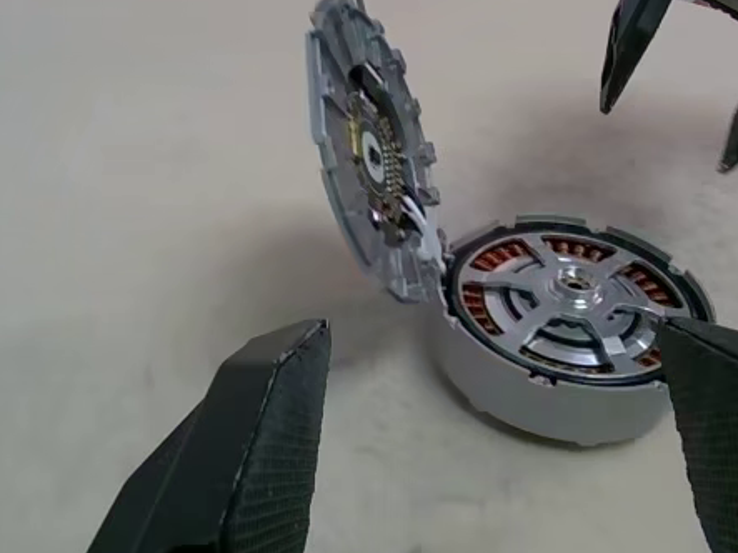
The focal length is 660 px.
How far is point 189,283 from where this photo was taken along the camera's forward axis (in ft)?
0.749

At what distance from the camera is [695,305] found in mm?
194

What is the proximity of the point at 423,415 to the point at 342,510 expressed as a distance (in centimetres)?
3.8

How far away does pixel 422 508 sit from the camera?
0.533 feet

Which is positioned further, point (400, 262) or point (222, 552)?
point (400, 262)

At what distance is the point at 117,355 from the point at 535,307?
0.127 m

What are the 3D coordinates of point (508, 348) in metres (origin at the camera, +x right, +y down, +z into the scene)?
(0.038, 0.020, 0.175)

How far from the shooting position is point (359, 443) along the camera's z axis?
0.588ft

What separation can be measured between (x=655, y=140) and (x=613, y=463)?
0.727 feet

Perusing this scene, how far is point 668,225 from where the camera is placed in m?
0.273

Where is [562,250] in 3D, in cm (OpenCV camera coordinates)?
(6.4, -0.8, 21.1)

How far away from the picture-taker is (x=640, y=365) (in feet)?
0.569

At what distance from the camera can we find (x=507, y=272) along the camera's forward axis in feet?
0.662

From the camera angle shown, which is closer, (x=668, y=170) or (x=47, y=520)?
(x=47, y=520)

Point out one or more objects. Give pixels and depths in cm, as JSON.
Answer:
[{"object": "spoked rotor", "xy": [575, 297], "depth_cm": 19.1}, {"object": "motor housing", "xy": [505, 397], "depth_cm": 17.6}]

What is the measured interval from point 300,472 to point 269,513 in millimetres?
13

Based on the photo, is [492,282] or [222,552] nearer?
[222,552]

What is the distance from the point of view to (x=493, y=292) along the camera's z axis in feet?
0.647
